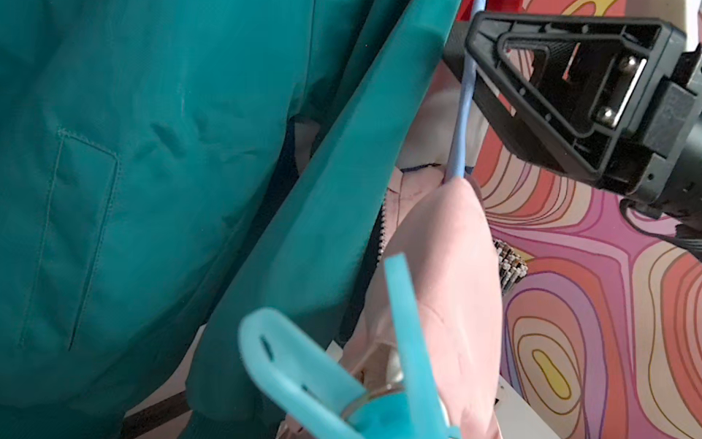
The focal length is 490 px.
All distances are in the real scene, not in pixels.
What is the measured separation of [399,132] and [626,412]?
0.726 m

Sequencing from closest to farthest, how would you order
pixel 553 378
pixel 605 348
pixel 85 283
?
pixel 85 283 → pixel 605 348 → pixel 553 378

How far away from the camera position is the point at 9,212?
0.249 metres

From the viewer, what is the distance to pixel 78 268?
252mm

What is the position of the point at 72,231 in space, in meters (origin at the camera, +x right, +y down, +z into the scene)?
(-0.127, 0.007, 0.246)

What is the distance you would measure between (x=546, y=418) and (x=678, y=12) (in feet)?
2.489

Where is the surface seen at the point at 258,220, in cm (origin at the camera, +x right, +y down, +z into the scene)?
(-5.2, 0.2, 29.6)

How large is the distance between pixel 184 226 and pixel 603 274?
701 millimetres

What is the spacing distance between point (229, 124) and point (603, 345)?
0.729 meters

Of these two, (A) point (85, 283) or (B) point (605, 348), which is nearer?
(A) point (85, 283)

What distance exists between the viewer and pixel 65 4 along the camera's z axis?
244 millimetres

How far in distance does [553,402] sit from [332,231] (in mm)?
734

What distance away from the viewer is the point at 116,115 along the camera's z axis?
0.227 metres

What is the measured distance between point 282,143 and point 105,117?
0.268ft

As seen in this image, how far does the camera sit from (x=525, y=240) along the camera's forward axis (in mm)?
842

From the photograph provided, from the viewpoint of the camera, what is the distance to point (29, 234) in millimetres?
249

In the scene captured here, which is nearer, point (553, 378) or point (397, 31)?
point (397, 31)

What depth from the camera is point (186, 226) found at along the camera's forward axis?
0.865 ft

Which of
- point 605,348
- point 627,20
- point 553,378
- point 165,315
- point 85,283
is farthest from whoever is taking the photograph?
point 553,378

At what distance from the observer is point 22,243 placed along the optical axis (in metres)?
0.251

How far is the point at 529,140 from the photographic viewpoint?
245mm

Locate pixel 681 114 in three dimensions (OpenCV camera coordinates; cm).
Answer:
(14.2, -4.2, 19.8)

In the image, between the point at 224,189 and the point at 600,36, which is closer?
the point at 600,36
